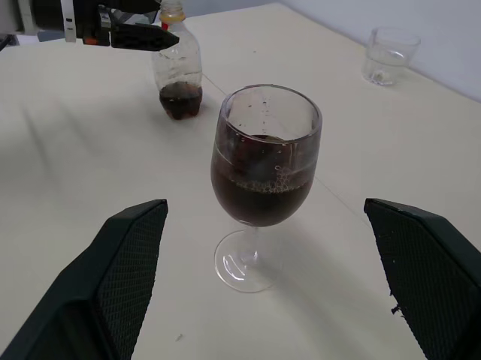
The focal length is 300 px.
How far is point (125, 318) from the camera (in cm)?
6.8
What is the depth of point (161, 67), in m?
0.400
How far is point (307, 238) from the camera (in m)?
0.323
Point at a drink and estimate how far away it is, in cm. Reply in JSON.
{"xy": [181, 97], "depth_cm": 42.8}
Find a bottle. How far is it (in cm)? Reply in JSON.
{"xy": [177, 67], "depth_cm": 40.0}
